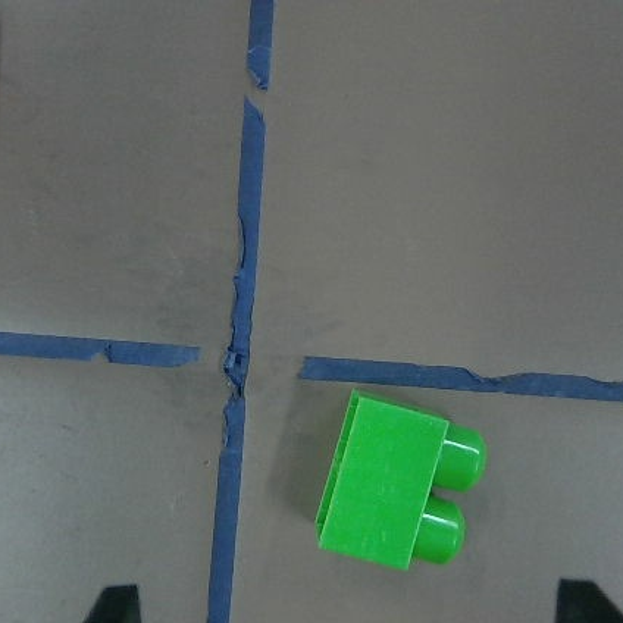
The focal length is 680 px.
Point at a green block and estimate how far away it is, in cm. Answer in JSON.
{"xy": [381, 515], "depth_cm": 27.1}
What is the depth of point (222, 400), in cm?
30.2
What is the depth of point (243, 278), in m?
0.301
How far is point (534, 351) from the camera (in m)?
0.302
